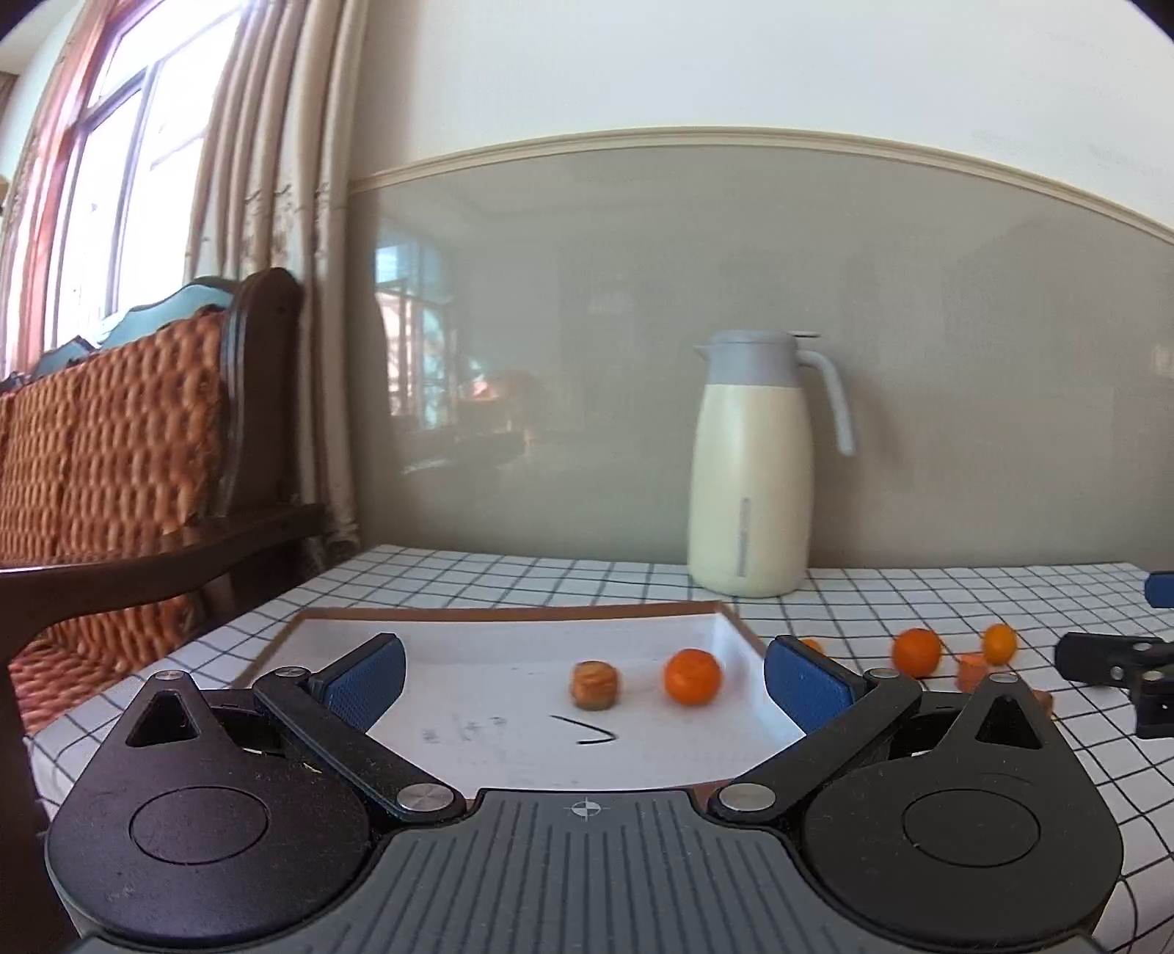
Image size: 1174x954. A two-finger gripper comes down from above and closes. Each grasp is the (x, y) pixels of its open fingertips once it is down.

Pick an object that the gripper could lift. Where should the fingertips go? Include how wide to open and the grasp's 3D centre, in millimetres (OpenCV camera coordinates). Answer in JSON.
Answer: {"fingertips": [[550, 705], [635, 683]], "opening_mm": 66, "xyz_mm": [6, 127, 358]}

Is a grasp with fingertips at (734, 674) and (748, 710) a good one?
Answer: No

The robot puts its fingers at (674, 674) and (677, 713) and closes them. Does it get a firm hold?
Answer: Yes

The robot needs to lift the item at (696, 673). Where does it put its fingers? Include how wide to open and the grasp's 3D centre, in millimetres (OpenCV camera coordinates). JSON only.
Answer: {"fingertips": [[660, 702], [726, 688]], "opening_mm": 51, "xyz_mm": [73, 126, 349]}

